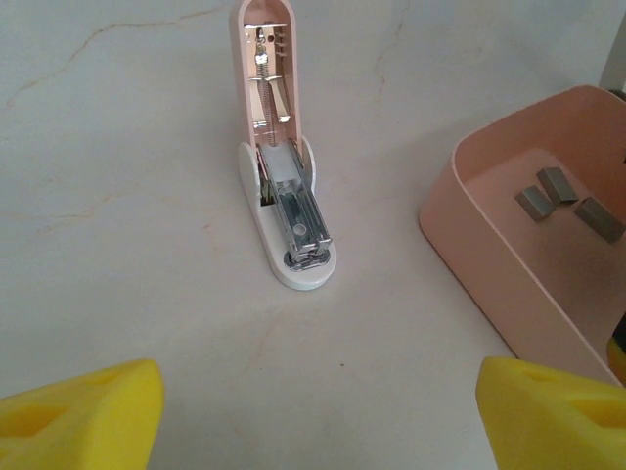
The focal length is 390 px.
nearer to lens (the surface at (590, 358) / the surface at (175, 100)) - The surface at (590, 358).
nearest to cam (the surface at (559, 245)|the surface at (184, 374)) - The surface at (184, 374).
sensor-to-surface at (480, 71) distance - 26.0cm.
depth to the surface at (429, 426) - 14.4cm.
the surface at (41, 111) depth from viewpoint - 17.0cm.
real distance the surface at (429, 426) to the surface at (184, 374) - 9.3cm.
